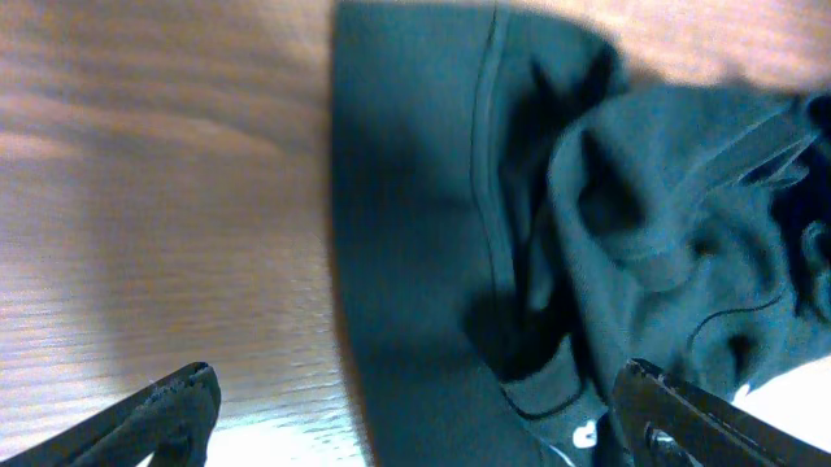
Operator: Could you estimate how far the shirt at (x=521, y=234) is from the fingertips of the gripper?
Robot: 9.2 cm
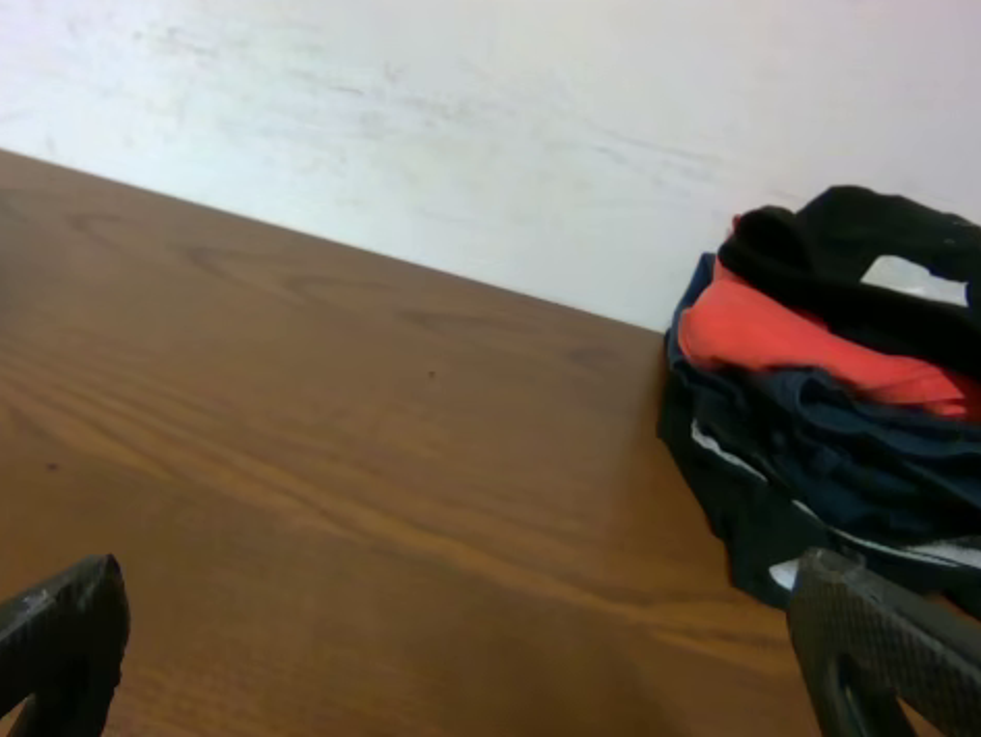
Operator: Could you estimate how far the black T-shirt at (x=892, y=252) is from the fingertips of the gripper?
Robot: 40.3 cm
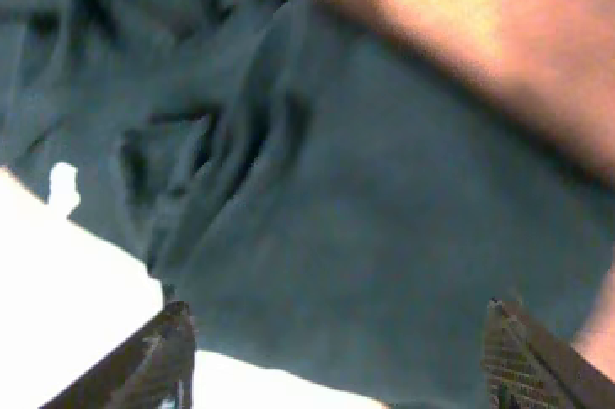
Operator: Could you estimate how far the crumpled shirt at (x=305, y=180) is from the fingertips of the gripper?
Robot: 11.7 cm
